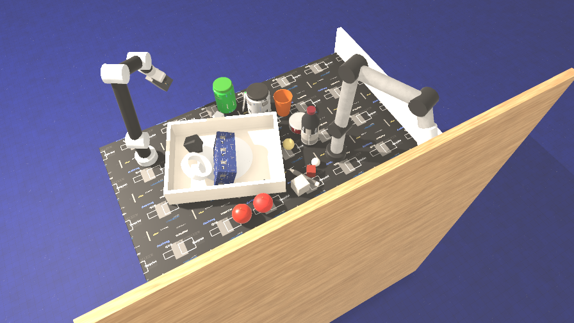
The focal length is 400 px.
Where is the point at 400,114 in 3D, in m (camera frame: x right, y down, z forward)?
(0.430, -0.178, 1.511)

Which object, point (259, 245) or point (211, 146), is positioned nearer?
point (259, 245)

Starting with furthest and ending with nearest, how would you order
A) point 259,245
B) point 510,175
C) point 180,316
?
point 510,175
point 180,316
point 259,245

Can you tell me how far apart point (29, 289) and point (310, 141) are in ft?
5.332

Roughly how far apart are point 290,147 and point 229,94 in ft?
1.005

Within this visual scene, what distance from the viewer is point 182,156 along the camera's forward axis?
146.4 cm

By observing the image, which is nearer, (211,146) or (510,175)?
(211,146)

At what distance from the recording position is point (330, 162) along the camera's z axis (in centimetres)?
144.7

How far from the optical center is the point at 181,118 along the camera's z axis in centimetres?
156.4

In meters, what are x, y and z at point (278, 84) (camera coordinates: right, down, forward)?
(-0.036, -0.321, 1.659)

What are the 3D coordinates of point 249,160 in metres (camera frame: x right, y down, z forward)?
(-0.135, -0.003, 1.435)

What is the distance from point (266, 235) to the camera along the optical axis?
67.5cm

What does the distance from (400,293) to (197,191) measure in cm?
119.9

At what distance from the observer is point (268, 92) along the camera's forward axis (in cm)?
149.4

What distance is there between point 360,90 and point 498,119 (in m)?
0.847

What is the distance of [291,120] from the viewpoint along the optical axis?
1.509 m

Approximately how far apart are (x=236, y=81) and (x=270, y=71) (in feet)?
0.811

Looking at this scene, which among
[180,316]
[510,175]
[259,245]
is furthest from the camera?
[510,175]

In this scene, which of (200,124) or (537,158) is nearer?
(200,124)

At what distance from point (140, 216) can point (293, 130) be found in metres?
0.621

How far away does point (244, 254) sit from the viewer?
2.262 ft

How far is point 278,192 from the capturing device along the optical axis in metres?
1.381

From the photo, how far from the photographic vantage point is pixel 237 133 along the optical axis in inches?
59.79
